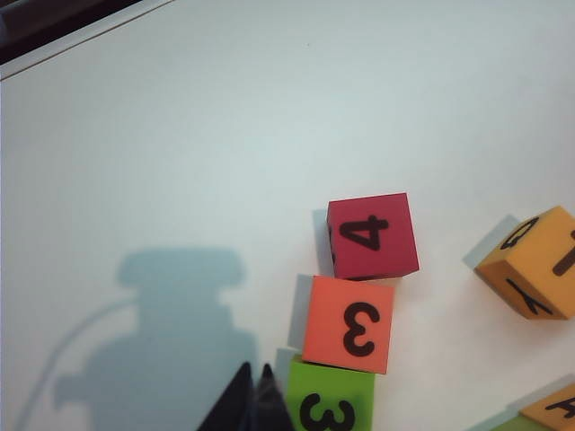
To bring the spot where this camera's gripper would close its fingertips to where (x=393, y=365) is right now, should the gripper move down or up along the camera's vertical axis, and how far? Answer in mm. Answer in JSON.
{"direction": "down", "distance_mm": 66}

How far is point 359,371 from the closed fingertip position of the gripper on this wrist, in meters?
0.160

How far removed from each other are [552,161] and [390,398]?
215 millimetres

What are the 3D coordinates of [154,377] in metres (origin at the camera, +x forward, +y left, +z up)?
(0.292, 0.100, -0.115)

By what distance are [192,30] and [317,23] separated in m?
0.109

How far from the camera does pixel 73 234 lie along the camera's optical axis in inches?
12.58

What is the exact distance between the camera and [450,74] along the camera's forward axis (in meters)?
0.334

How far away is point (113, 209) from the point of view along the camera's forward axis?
0.323 meters

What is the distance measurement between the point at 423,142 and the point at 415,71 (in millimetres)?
63

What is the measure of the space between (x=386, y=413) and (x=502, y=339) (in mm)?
95

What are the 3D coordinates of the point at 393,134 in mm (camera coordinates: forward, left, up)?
(325, -79, 66)

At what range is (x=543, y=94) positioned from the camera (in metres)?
0.326

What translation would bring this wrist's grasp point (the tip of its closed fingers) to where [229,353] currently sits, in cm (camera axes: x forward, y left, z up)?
(19.8, 3.8, -6.0)

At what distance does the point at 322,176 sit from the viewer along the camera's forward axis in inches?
12.60

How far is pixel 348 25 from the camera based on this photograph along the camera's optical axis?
0.350 meters

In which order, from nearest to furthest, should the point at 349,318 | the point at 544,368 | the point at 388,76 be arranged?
the point at 349,318 < the point at 544,368 < the point at 388,76

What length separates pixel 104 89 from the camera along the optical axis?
13.69 inches

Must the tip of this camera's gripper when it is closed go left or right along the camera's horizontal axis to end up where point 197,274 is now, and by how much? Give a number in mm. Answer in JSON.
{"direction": "left", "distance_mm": 65}

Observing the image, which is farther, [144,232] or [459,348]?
[144,232]

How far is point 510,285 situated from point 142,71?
33.0 cm

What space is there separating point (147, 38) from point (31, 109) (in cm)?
11.5

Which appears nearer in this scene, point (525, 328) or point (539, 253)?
point (539, 253)

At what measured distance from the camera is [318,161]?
1.060 feet

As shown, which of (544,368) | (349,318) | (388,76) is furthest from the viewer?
(388,76)

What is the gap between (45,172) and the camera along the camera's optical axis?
0.333 m

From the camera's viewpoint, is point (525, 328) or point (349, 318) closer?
point (349, 318)

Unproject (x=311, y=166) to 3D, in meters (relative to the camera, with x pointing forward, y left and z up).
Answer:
(0.322, -0.013, 0.040)
